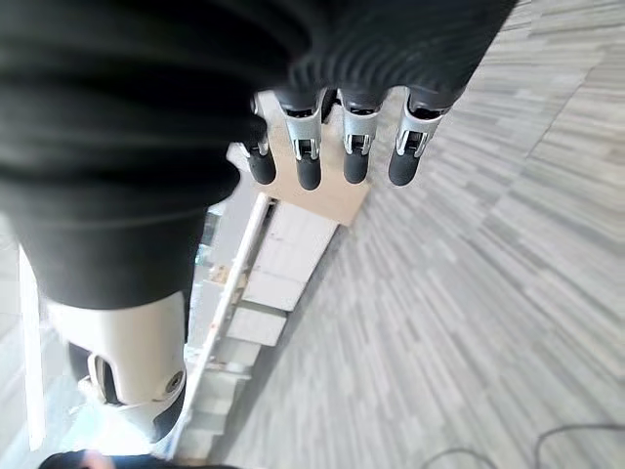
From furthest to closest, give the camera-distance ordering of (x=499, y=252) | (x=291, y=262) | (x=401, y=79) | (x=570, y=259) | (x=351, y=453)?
(x=291, y=262), (x=351, y=453), (x=499, y=252), (x=570, y=259), (x=401, y=79)

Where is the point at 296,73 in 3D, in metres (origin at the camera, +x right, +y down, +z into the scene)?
(0.000, -0.042, 0.072)

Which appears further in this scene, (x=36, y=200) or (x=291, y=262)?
(x=291, y=262)

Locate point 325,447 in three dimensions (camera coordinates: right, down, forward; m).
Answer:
(0.142, 0.969, 1.522)

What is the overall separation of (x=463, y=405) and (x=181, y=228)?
1085mm

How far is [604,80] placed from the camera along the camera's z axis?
31.39 inches

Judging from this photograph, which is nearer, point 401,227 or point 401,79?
point 401,79

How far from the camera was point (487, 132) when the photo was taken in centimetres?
114.7

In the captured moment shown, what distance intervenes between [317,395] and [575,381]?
1290 millimetres

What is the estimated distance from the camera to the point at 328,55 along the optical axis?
0.225 ft

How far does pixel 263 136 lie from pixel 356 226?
1.91 meters

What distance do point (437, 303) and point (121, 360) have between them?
1.16m

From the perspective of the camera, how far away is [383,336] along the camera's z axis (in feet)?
4.46

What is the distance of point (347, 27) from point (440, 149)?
4.999 feet

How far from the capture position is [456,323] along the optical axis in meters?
1.02

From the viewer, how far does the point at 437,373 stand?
3.398 feet

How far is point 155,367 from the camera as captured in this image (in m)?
0.16

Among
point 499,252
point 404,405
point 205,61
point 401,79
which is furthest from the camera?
point 404,405

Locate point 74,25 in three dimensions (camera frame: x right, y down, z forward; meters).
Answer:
(-0.032, -0.032, 0.044)

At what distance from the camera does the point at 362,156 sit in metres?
0.14

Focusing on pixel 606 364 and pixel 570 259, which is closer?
pixel 606 364

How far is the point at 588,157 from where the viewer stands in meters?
0.79

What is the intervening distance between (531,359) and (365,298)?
85.1cm
